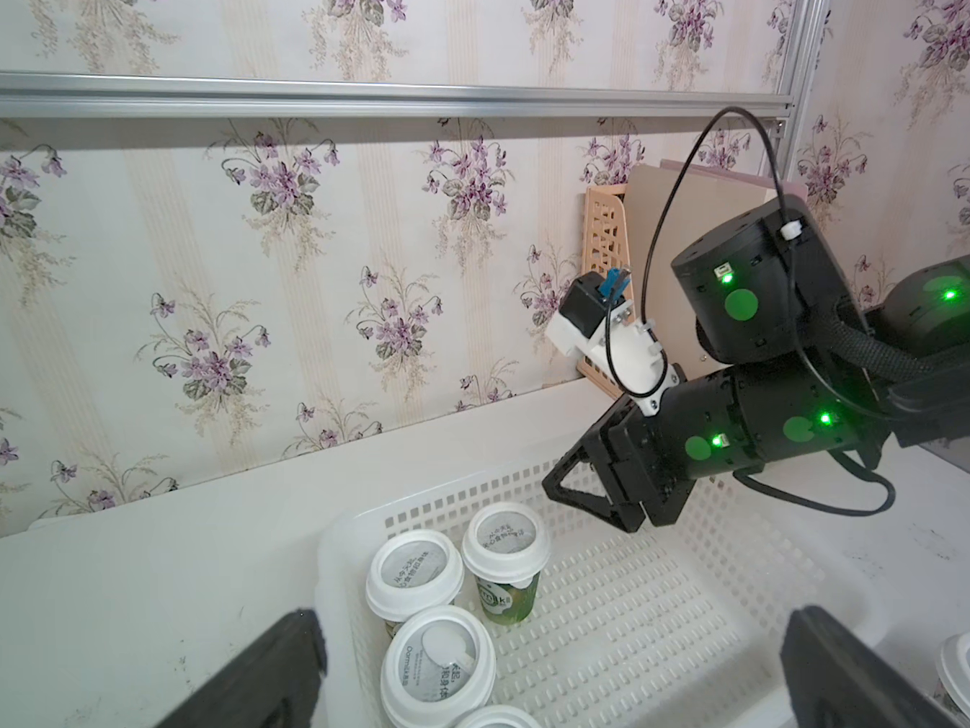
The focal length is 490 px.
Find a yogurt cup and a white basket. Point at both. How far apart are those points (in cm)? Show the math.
Yogurt cup: at (509, 535), depth ≈ 40.1 cm
White basket: at (639, 661), depth ≈ 39.2 cm
Difference in the image plane ≈ 14.1 cm
Depth difference = 40.1 - 39.2 = 0.9 cm
Straight-line distance = √(difference in the image plane² + depth difference²) = √(14.1² + 0.9²) = 14.1 cm
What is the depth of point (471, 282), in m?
0.68
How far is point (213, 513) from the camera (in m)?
0.52
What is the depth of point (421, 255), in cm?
63.4
